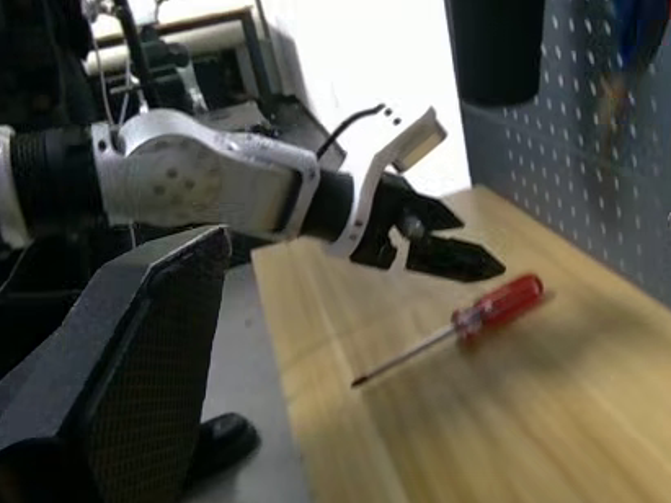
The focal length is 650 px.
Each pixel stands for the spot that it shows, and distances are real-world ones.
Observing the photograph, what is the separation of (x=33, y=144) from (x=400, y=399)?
0.290 m

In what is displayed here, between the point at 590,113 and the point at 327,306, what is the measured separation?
11.61 inches

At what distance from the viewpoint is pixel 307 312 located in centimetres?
62.0

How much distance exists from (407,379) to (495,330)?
0.086 m

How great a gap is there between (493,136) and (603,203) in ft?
0.700

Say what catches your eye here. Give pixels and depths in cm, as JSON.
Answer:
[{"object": "table", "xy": [565, 466], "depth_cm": 37.8}]

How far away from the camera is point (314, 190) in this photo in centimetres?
40.1

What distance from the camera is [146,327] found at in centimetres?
7.3

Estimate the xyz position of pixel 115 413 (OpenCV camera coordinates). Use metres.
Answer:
(-0.022, 0.016, 0.067)

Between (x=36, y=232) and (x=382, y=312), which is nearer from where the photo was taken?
(x=36, y=232)

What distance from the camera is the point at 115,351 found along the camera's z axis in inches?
2.70

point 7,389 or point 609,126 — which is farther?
point 609,126

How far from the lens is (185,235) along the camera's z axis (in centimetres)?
9.6

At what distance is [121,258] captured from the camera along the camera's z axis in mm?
84

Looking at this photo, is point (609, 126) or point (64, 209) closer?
point (64, 209)

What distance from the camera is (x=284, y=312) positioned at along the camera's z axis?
2.072ft

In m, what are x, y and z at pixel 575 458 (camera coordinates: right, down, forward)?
(0.142, 0.123, 0.381)

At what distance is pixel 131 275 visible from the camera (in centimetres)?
7.8
